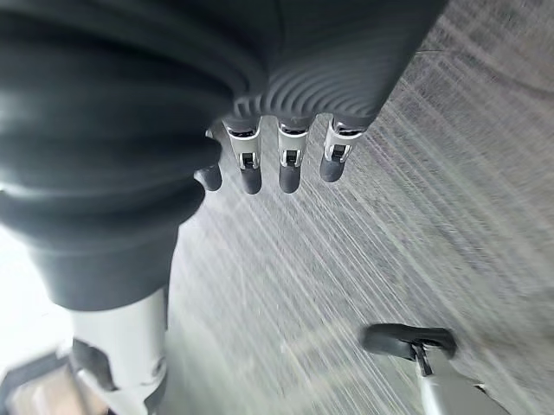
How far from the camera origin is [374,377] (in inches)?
24.30

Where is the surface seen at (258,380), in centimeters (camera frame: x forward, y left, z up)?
(85.9, 1.8, -50.0)

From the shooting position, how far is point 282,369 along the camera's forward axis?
0.781 metres

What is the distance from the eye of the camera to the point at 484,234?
47.5 cm

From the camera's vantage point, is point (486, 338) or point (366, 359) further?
point (366, 359)

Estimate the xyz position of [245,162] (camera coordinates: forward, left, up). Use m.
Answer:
(0.161, 0.011, 0.035)

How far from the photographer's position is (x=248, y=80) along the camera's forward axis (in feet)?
0.218

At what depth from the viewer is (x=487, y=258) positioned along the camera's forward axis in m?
0.478

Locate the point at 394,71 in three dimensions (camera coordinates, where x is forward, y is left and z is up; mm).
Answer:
(79, -38, 43)

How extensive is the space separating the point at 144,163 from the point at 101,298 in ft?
0.080

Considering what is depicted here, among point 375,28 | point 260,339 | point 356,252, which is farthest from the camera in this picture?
point 260,339

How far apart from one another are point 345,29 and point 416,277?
58.1 cm

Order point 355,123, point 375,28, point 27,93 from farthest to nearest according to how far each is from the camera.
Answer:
point 355,123, point 375,28, point 27,93

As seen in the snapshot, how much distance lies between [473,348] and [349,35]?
0.637 m

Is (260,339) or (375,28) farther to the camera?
(260,339)

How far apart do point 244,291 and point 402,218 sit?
1.647 ft

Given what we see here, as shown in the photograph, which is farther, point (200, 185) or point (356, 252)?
point (356, 252)

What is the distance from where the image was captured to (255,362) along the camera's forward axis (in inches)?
33.55

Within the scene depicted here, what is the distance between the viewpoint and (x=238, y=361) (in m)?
0.913

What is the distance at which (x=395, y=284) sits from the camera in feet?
1.859

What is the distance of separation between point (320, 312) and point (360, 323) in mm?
97

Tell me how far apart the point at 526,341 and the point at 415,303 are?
0.565ft

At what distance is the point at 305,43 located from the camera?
62 mm
